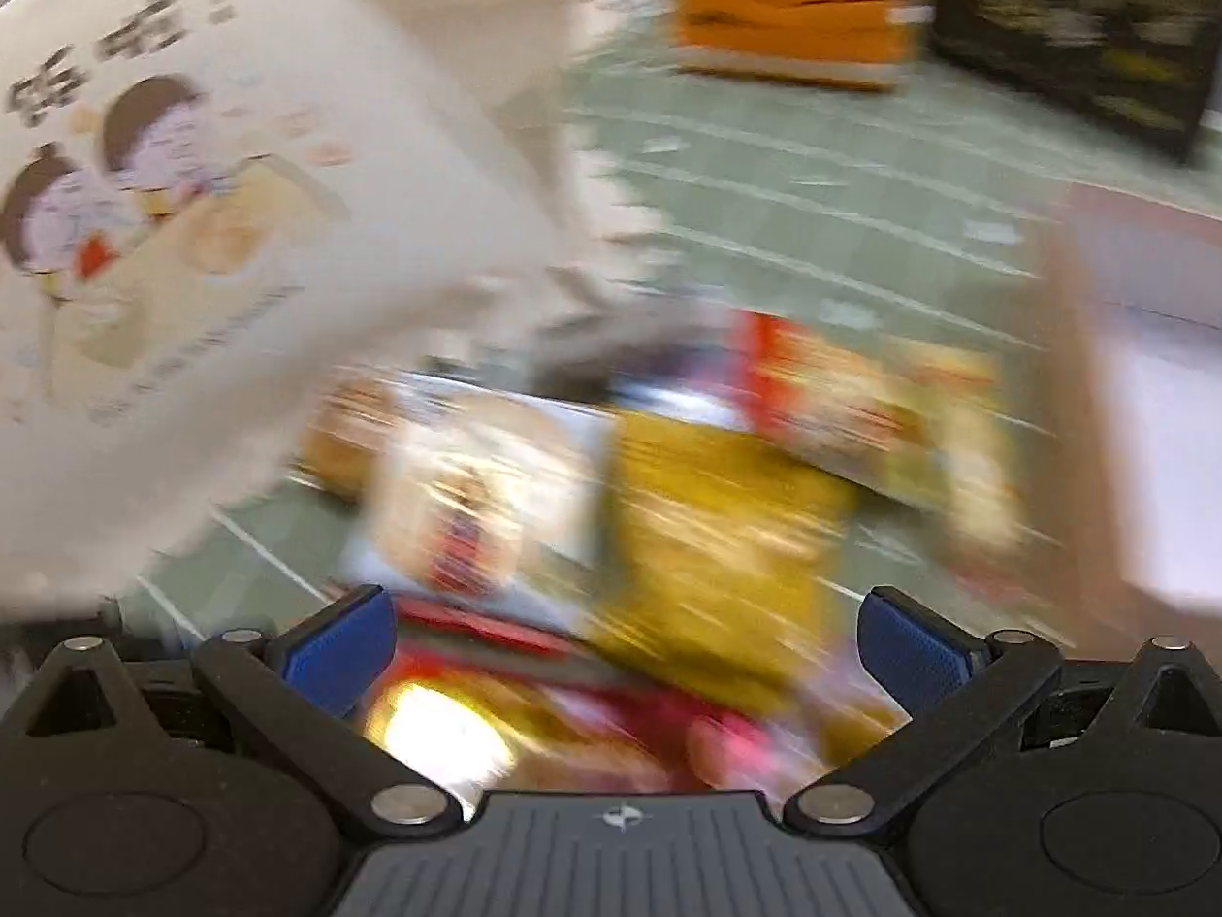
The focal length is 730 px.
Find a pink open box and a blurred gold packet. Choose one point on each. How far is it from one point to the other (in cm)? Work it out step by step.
Pink open box: at (1215, 426), depth ≈ 24.9 cm
Blurred gold packet: at (711, 541), depth ≈ 23.0 cm
Offset in the image plane ≈ 24.3 cm
Depth offset = 24.9 − 23.0 = 1.9 cm
Straight-line distance = √(offset in the image plane² + depth offset²) = √(24.3² + 1.9²) = 24.4 cm
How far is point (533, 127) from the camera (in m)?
0.416
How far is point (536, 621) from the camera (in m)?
0.233
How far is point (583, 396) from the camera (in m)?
0.295
